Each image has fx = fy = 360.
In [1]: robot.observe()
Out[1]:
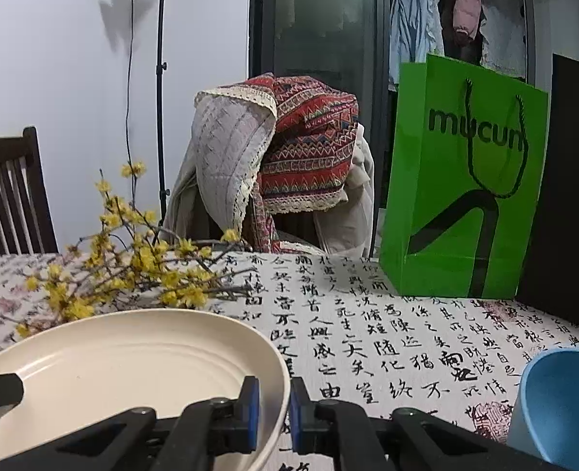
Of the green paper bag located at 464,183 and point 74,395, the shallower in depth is point 74,395.
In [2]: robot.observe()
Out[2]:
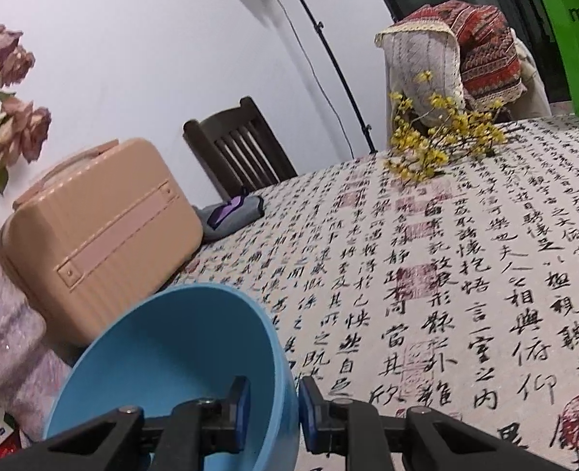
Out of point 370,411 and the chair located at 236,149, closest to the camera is point 370,411.
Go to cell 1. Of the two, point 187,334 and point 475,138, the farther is point 475,138.
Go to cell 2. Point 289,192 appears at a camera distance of 743 millimetres.
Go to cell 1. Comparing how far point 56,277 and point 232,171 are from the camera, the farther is point 232,171.
